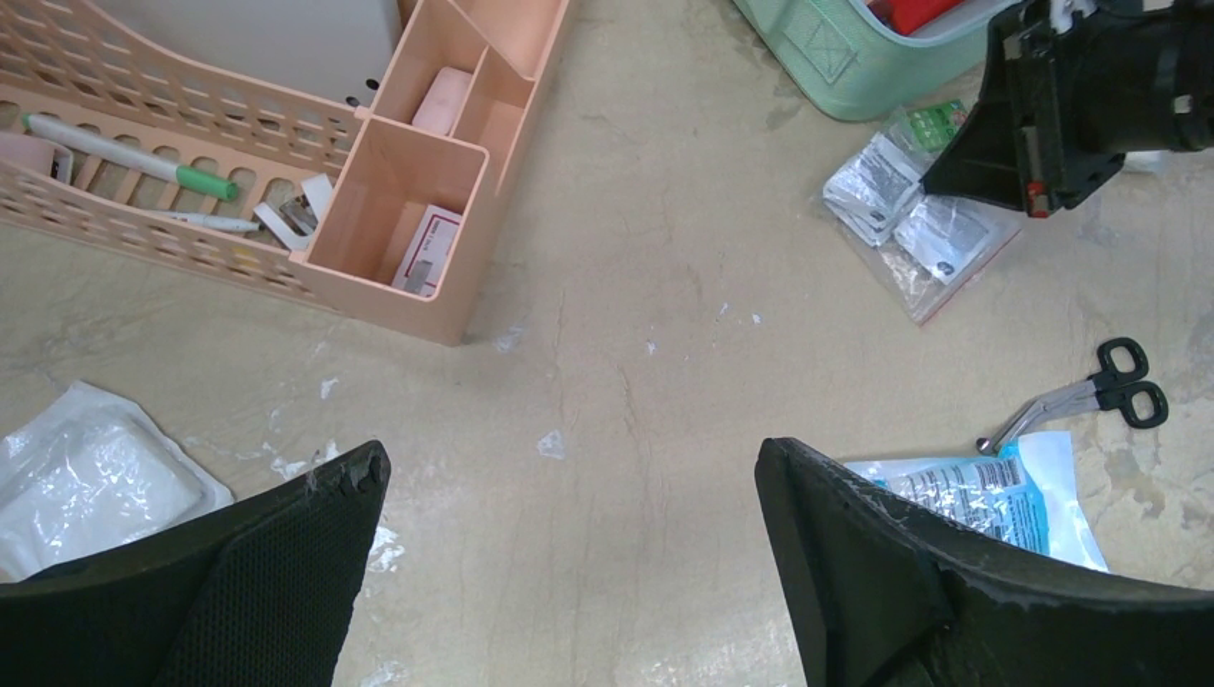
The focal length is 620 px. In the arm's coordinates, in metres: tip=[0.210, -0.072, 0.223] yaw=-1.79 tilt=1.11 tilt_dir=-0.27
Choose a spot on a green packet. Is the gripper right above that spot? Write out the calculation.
Green packet: at (938, 120)
Going straight down, the gripper lands at: (561, 492)
Gap right in the picture ≈ 0.253 m
Gap up in the picture ≈ 0.251 m
Picture right, in the arm's axes = (cos(yaw), sin(yaw)) = (cos(-1.79), sin(-1.79)) = (-0.217, -0.976)
Picture up, in the arm's axes = (-sin(yaw), cos(yaw)) = (0.976, -0.217)
Move = gap right × picture right + gap up × picture up = 0.253 × (-0.217, -0.976) + 0.251 × (0.976, -0.217) = (0.190, -0.301) m
New position = tip + move = (0.210, -0.072) + (0.190, -0.301) = (0.400, -0.373) m
Distance to move = √(0.190² + (-0.301)²) = 0.356 m
Lined up (within 0.02 m)? 0.356 ≥ 0.02, so no
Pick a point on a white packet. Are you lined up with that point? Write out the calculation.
White packet: at (1009, 494)
Going straight down, the gripper lands at: (561, 492)
Gap right in the picture ≈ 0.266 m
Gap up in the picture ≈ -0.001 m
Picture right, in the arm's axes = (cos(yaw), sin(yaw)) = (cos(-1.79), sin(-1.79)) = (-0.217, -0.976)
Picture up, in the arm's axes = (-sin(yaw), cos(yaw)) = (0.976, -0.217)
Move = gap right × picture right + gap up × picture up = 0.266 × (-0.217, -0.976) + (-0.001) × (0.976, -0.217) = (-0.059, -0.259) m
New position = tip + move = (0.210, -0.072) + (-0.059, -0.259) = (0.151, -0.331) m
Distance to move = √((-0.059)² + (-0.259)²) = 0.266 m
Lined up (within 0.02 m)? 0.266 ≥ 0.02, so no
